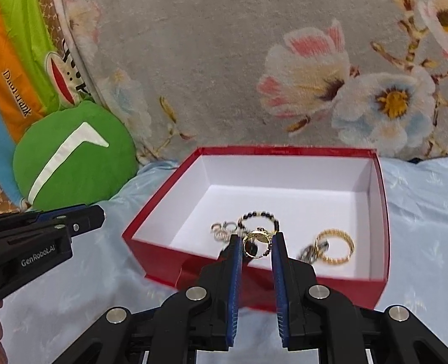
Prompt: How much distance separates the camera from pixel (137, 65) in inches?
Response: approximately 20.5 inches

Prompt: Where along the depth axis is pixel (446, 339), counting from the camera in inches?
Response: approximately 6.8 inches

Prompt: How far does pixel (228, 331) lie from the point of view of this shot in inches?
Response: approximately 2.7 inches

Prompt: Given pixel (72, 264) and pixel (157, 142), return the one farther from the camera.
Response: pixel (157, 142)

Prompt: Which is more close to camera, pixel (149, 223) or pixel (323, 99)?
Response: pixel (149, 223)

